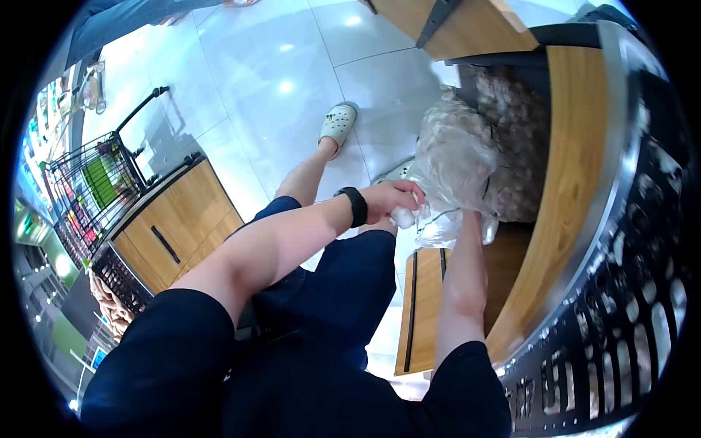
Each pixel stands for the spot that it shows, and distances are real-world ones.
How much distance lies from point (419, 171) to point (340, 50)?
0.640m

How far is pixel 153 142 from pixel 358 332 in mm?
2048

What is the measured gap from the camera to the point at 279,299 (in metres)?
0.417

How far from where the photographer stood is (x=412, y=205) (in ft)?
1.218

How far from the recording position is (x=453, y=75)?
0.651 metres

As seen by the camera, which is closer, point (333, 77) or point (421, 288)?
point (333, 77)

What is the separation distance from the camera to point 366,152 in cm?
95.4

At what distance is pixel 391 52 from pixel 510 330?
88.3 cm

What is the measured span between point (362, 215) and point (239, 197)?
1.183 m

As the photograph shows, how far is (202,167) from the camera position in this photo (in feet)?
3.655

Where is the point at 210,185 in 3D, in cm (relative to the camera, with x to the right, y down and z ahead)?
(-90.2, -21.1, 117.1)

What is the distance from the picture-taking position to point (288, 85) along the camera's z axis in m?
0.808

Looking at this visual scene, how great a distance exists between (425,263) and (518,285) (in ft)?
2.814

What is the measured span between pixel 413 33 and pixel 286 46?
1.690 ft

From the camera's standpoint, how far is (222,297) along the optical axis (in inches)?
7.23

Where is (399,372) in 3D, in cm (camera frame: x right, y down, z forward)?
(18.1, 62.4, 74.4)

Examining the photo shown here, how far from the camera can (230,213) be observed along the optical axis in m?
1.300

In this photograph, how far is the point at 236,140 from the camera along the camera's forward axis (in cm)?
103.5

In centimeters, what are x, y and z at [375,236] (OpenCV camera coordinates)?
(5.9, 4.9, 64.8)
